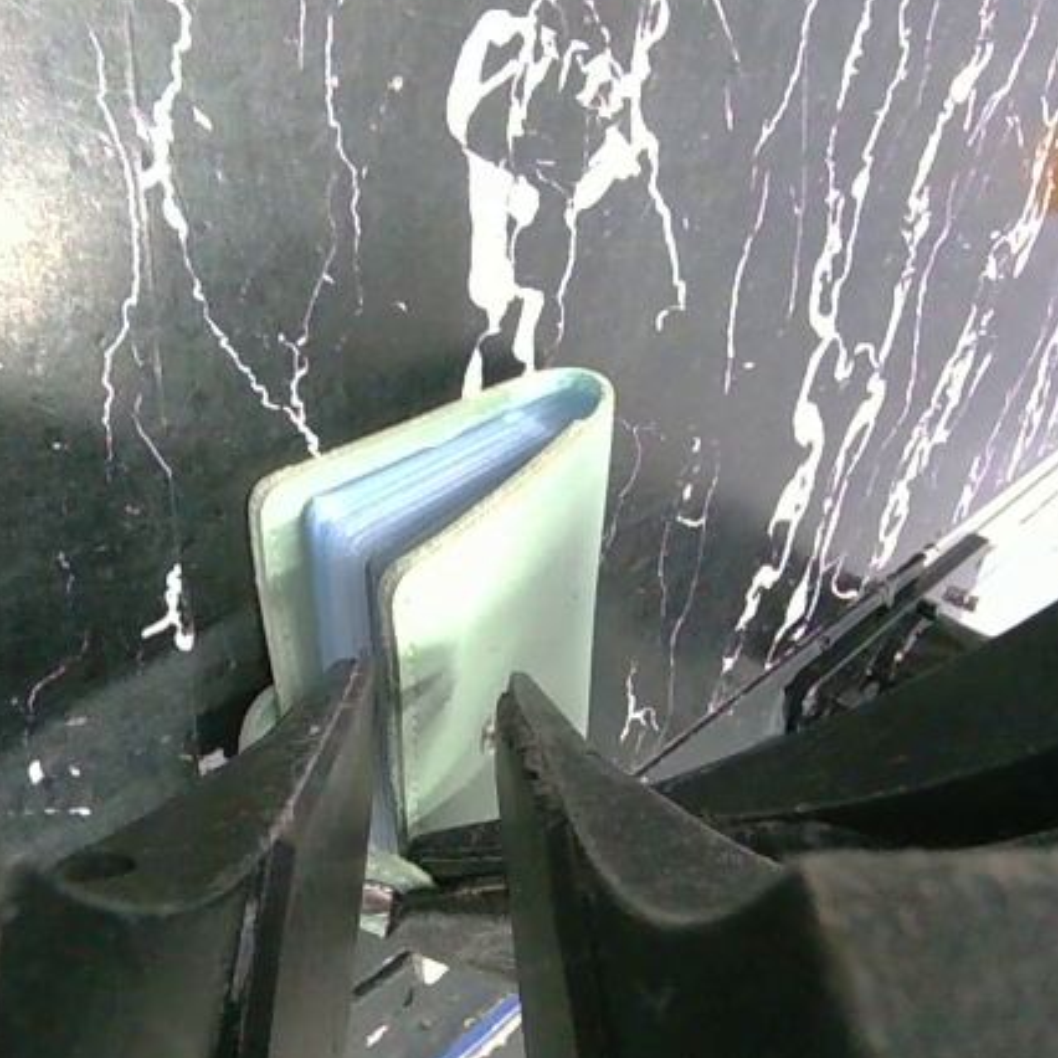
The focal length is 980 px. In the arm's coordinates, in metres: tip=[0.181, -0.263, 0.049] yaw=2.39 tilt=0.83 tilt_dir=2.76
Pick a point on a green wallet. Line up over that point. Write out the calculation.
Green wallet: pixel (488, 599)
Where the gripper would land: (408, 671)
Offset right in the image ≈ 0.021 m
Offset up in the image ≈ 0.001 m
Image right, in the arm's axes = (cos(yaw), sin(yaw)) = (cos(2.39), sin(2.39)) = (-0.731, 0.683)
Image up, in the arm's axes = (-sin(yaw), cos(yaw)) = (-0.683, -0.731)
Move = offset right * image right + offset up * image up = 0.021 * (-0.731, 0.683) + 0.001 * (-0.683, -0.731) = (-0.016, 0.014) m
New position = tip + move = (0.181, -0.263) + (-0.016, 0.014) = (0.165, -0.249) m
Length of the move = sqrt((-0.016)^2 + 0.014^2) = 0.021 m
Lined up before moving (within 0.02 m)? 0.021 >= 0.02, so no
